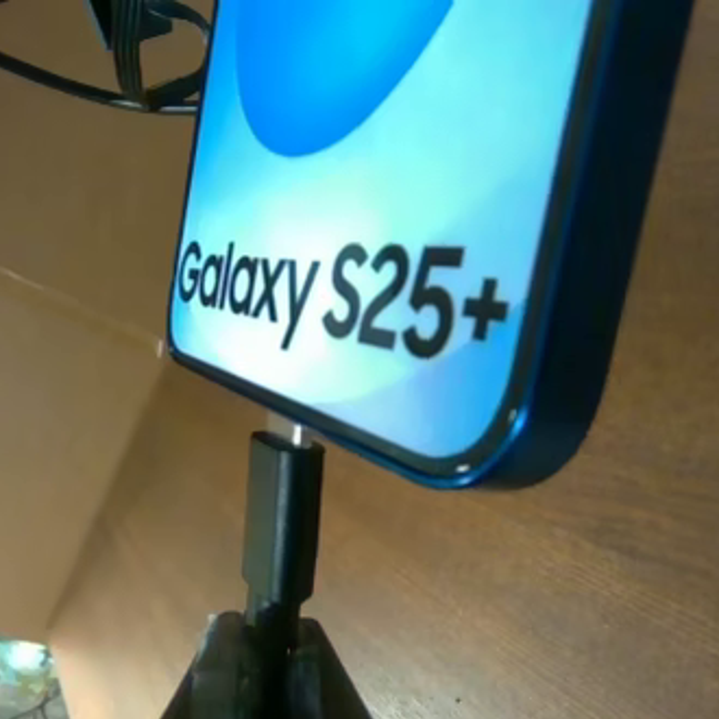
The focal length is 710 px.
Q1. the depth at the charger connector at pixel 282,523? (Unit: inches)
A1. 3.5

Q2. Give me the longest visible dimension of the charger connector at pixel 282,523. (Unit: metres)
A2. 0.025

